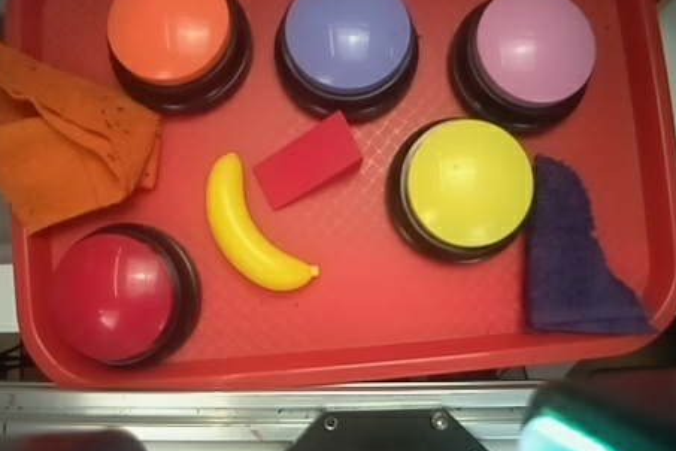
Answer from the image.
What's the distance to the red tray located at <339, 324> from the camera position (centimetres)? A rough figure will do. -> About 31 centimetres.
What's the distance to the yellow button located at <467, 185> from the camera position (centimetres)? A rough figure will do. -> About 28 centimetres.
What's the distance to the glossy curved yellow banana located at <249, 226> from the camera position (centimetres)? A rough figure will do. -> About 29 centimetres.
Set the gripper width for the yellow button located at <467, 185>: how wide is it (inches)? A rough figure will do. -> About 3 inches.
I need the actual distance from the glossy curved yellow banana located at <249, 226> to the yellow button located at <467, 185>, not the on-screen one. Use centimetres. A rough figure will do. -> About 13 centimetres.
